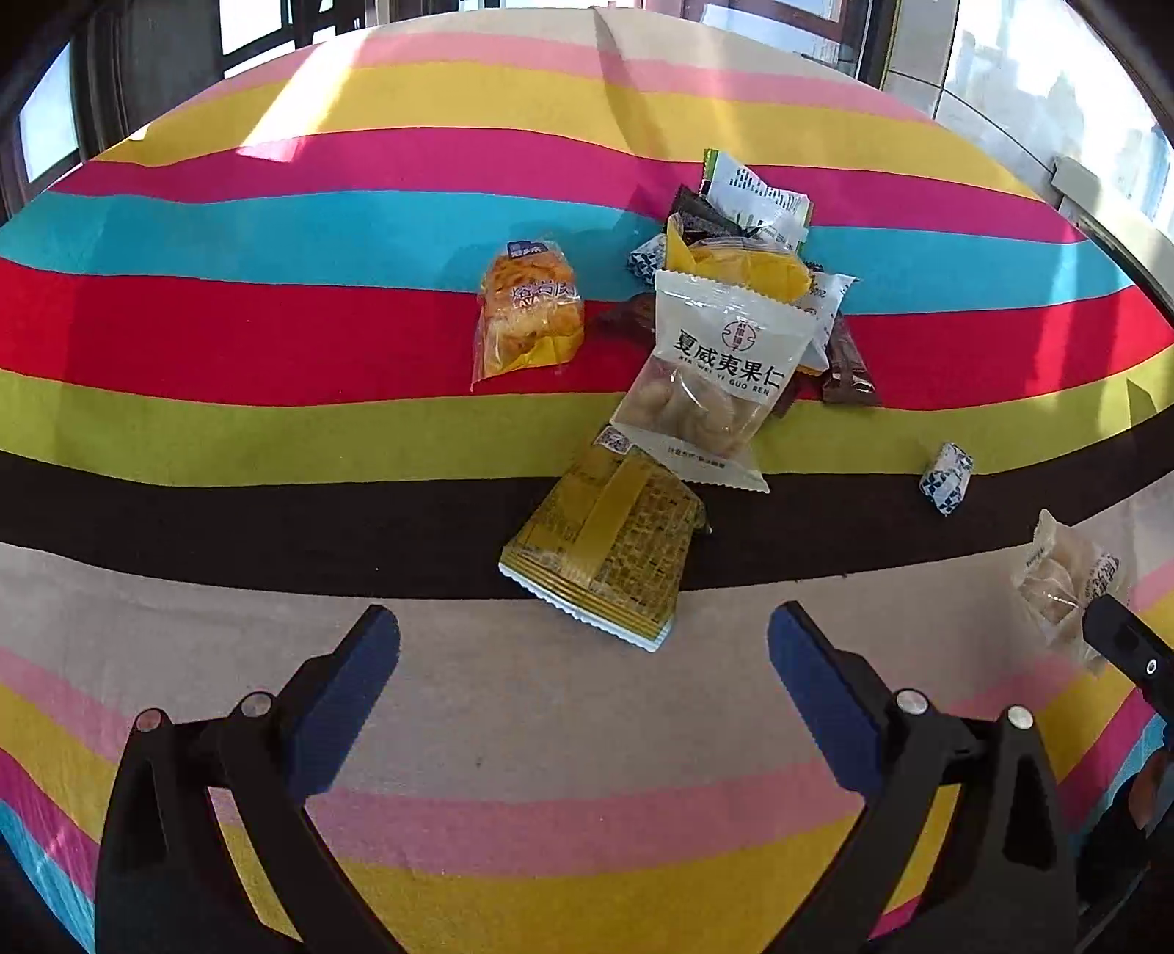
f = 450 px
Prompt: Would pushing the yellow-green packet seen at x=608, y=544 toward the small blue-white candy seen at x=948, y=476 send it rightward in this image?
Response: yes

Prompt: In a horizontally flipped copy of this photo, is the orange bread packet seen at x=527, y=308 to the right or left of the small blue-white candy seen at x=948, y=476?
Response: right

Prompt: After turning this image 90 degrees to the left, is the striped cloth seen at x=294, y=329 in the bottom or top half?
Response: bottom

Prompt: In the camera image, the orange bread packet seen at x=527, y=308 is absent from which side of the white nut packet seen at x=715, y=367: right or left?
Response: right

